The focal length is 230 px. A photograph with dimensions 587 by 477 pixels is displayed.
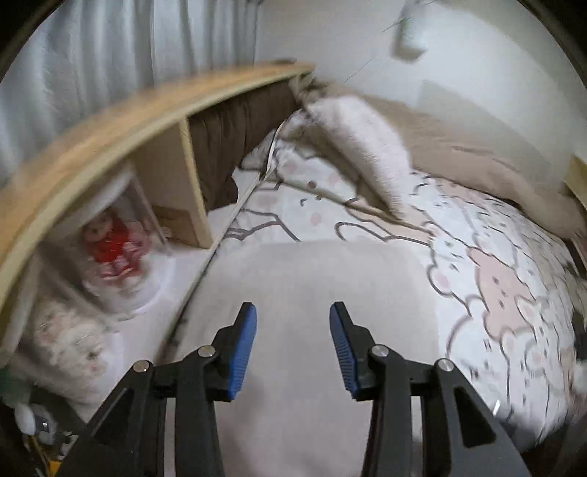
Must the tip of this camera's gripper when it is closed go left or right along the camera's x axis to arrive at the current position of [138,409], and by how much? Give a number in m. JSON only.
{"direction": "left", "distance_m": 0.045}

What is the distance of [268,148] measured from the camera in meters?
0.57

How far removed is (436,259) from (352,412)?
519 millimetres

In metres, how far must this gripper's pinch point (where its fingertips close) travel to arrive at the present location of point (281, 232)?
0.38

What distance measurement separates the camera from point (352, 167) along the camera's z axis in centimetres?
57.4

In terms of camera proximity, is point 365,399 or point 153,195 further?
point 153,195

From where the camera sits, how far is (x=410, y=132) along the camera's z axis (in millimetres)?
805

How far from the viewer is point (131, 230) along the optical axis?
0.965 ft

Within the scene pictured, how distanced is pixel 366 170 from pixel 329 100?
0.746 feet

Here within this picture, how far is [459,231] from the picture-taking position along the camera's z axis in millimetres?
623

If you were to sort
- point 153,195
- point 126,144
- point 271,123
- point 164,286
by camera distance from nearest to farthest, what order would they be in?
1. point 126,144
2. point 153,195
3. point 164,286
4. point 271,123

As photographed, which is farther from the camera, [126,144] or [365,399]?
[126,144]

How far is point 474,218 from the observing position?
69.2 cm

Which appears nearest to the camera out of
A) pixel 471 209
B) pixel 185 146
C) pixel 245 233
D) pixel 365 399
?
pixel 365 399

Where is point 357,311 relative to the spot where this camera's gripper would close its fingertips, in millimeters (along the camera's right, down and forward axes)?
(74, 34, 103)

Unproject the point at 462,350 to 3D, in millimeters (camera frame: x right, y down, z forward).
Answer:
(382, 226, 352)

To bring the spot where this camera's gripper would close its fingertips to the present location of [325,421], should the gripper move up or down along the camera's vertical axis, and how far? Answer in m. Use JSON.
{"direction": "down", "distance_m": 0.126}

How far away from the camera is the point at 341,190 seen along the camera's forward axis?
57.8 cm

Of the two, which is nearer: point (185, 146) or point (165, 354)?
point (185, 146)

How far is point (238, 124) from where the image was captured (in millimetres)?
402

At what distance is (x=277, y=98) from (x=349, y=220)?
0.41 metres

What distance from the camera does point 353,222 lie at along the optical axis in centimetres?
56.8

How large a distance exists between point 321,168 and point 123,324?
1.919ft

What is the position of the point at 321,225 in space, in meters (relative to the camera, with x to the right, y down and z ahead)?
(0.075, -0.056, 0.540)

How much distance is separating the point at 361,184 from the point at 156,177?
1.652 ft

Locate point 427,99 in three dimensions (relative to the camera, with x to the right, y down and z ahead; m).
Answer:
(0.701, -0.765, 0.799)

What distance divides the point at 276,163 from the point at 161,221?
1.109 ft
